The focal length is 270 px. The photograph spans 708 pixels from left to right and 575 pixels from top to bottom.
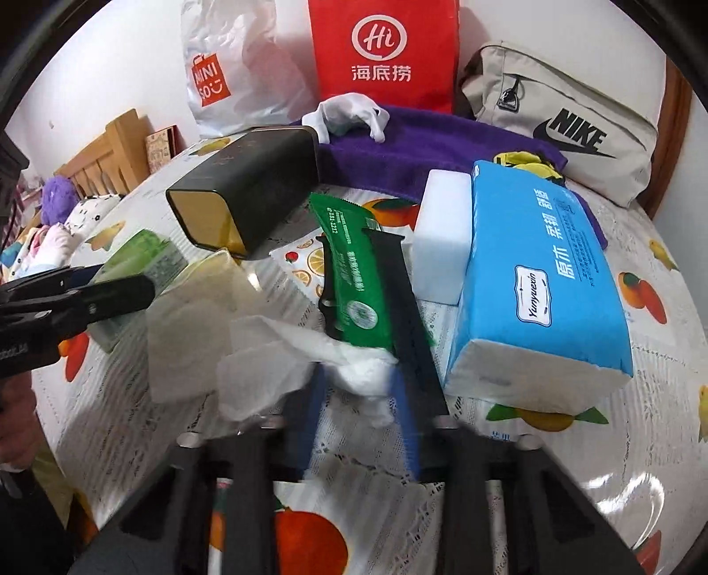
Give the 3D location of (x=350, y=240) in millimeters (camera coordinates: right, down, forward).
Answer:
(-6, -38, 166)

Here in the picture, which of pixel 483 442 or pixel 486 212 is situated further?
pixel 486 212

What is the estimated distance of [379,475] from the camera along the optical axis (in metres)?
0.105

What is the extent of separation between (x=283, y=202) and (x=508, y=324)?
7.38 inches

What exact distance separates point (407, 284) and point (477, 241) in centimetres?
5.7

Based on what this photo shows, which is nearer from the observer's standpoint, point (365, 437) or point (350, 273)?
point (365, 437)

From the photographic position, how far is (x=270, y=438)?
0.229 feet

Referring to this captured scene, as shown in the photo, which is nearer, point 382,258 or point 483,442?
point 483,442

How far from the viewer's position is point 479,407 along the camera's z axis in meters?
0.121

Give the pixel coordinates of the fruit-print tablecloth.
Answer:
(575, 465)

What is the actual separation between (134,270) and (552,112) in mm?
478

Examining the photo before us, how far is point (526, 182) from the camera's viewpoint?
144mm

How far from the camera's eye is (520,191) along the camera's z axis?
0.137 m

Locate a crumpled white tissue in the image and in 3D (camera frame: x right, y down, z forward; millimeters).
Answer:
(275,358), at (-44, 30, 135)

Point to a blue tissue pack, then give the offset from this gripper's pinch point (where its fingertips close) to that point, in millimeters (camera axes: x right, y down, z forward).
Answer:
(540, 274), offset (75, -47, -33)

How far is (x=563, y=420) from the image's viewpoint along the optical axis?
109 millimetres

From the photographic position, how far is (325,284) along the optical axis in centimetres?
16.2

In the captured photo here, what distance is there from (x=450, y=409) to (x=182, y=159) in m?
0.540

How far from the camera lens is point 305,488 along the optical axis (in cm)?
10.1

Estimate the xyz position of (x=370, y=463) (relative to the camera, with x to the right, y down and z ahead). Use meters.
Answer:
(0.005, 0.074, 0.108)
